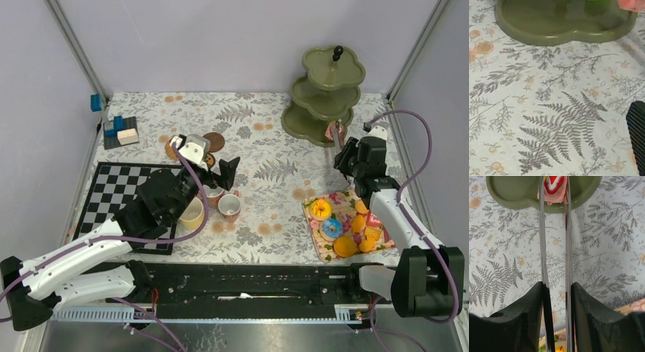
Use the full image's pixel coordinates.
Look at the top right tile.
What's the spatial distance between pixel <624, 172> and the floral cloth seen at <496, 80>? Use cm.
About 22.6 cm apart.
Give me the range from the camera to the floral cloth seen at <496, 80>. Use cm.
Somewhere near 58.8 cm.
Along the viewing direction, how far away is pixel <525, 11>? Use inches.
Approximately 26.7 in.
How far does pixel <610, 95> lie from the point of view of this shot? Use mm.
About 587 mm from the camera.
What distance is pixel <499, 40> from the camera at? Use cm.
That's 64.2 cm.
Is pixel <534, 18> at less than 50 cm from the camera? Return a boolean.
false
